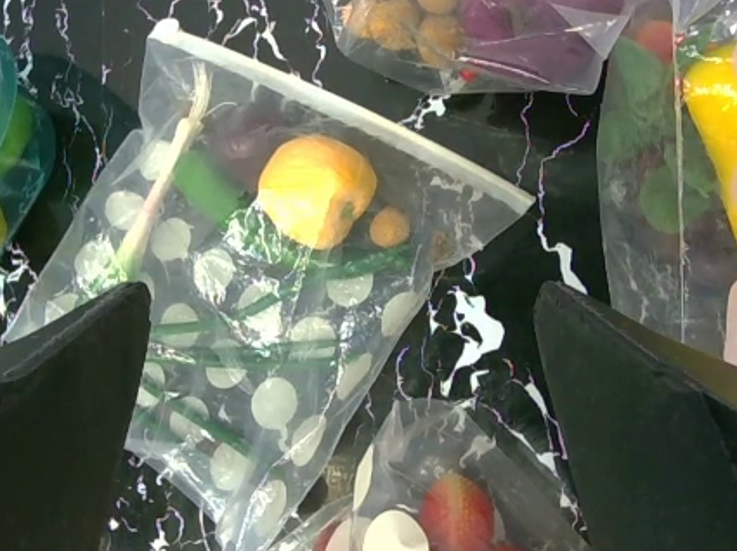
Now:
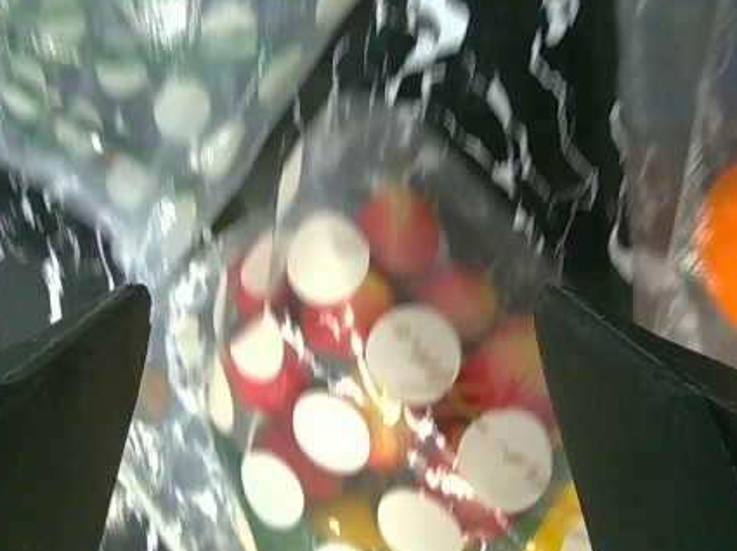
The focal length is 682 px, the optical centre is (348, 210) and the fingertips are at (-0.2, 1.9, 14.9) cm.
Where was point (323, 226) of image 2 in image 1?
[392, 518]
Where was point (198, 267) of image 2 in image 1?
[286, 544]
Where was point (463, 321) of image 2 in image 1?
out of view
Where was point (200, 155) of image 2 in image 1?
[290, 443]
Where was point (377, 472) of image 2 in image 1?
out of view
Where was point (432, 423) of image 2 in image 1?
out of view
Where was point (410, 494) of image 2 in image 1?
out of view
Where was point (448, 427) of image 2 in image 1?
out of view
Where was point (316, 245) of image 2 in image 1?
[386, 536]
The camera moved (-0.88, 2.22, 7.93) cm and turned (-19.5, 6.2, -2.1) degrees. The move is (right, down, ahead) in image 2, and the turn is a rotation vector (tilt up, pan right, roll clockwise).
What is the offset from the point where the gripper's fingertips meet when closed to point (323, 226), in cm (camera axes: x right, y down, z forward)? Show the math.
Same point in image 1: (392, 518)
Lens distortion: too large to triangulate
Estimated depth ≈ 22.4 cm
Right of the camera = (x - centre x) * depth / focal length = (323 - 348) * 22.4 / 682 = -0.8 cm
Down from the camera = (y - centre y) * depth / focal length = (226 - 210) * 22.4 / 682 = 0.5 cm
From the fingertips = (right, down, depth) - fingertips = (-0.8, 0.5, 22.4) - (-0.2, 1.9, 14.9) = (-0.6, -1.4, 7.5) cm
Between the fingers? no
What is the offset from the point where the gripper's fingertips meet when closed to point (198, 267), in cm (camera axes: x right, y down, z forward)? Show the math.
Same point in image 1: (286, 544)
Lens distortion: small, but the parallax is too slight for a reliable depth
Estimated depth ≈ 33.5 cm
Right of the camera = (x - centre x) * depth / focal length = (198 - 348) * 33.5 / 682 = -7.4 cm
Down from the camera = (y - centre y) * depth / focal length = (267 - 210) * 33.5 / 682 = 2.8 cm
From the fingertips = (right, down, depth) - fingertips = (-7.4, 2.8, 33.5) - (-0.2, 1.9, 14.9) = (-7.2, 0.9, 18.6) cm
Between the fingers? no
